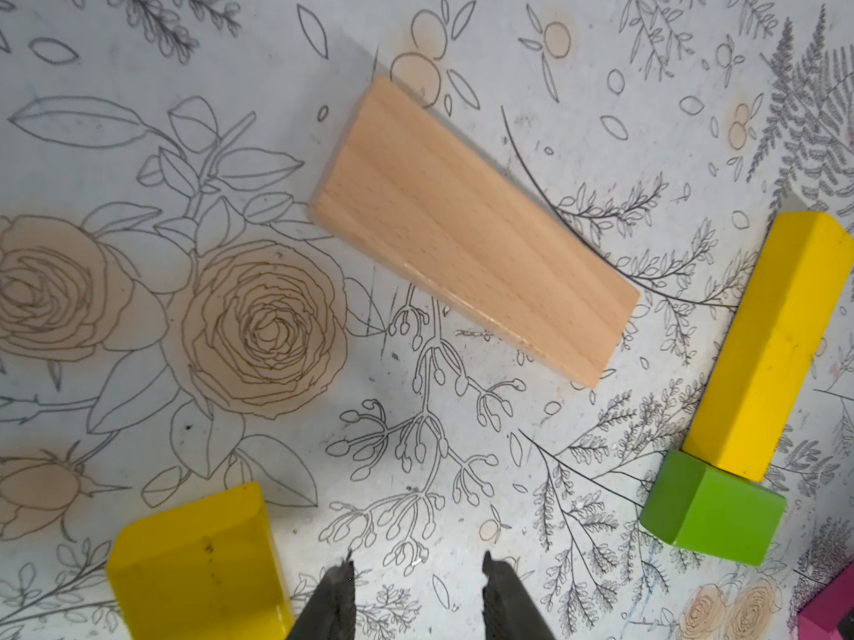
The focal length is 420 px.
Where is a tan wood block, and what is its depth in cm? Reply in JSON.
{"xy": [411, 196], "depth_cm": 9.1}
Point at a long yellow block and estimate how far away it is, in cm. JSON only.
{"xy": [808, 254], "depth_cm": 14.6}
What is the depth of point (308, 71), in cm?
9.1
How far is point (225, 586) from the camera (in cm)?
9.2
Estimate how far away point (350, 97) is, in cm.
9.5
